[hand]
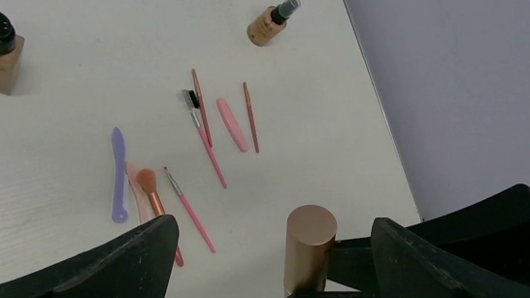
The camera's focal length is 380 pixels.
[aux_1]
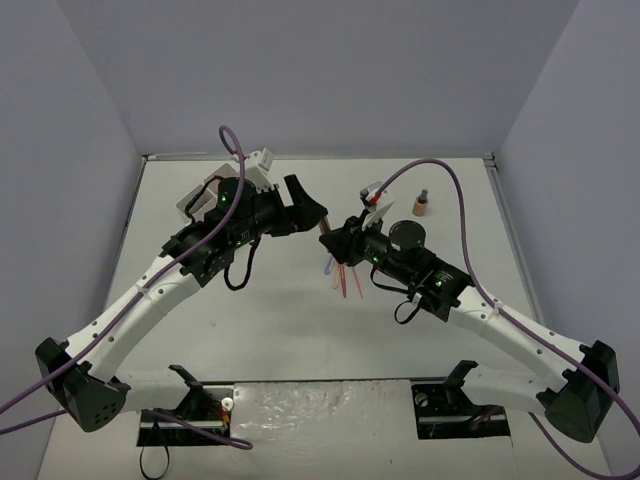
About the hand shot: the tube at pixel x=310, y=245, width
1.7 cm
